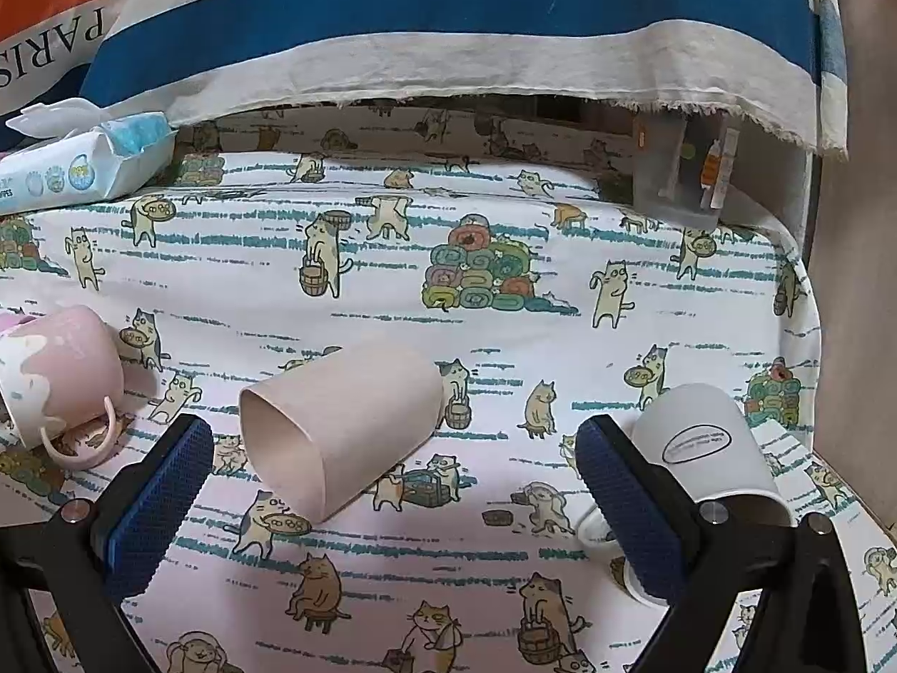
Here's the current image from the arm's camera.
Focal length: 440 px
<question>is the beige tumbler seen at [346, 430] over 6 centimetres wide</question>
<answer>Yes.</answer>
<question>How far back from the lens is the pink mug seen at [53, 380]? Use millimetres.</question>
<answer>212 millimetres.</answer>
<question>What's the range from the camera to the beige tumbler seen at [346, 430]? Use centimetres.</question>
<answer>20.3 centimetres.</answer>
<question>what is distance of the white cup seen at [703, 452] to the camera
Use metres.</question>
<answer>0.154 metres.</answer>
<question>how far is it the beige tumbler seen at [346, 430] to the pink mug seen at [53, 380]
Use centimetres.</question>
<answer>19.4 centimetres.</answer>
